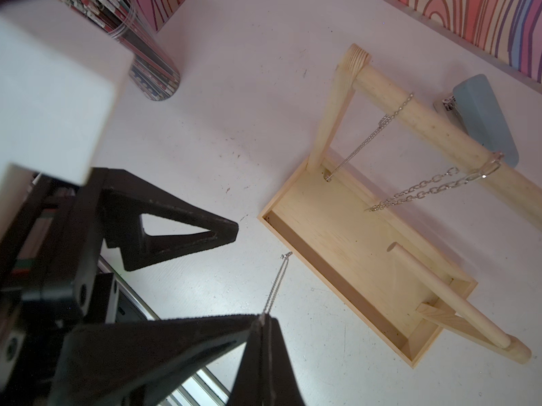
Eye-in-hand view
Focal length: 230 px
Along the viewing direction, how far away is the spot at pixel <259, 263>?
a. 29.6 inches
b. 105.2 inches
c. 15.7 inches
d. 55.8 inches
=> c
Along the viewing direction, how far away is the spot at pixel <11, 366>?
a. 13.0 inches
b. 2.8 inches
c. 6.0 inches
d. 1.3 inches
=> b
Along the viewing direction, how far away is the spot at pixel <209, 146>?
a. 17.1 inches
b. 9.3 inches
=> a
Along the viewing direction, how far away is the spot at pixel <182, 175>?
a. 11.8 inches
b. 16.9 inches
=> b
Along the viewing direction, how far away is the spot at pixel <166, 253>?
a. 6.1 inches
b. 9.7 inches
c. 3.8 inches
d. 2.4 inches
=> a
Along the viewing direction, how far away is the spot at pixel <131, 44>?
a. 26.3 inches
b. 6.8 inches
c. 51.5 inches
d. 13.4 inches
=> d
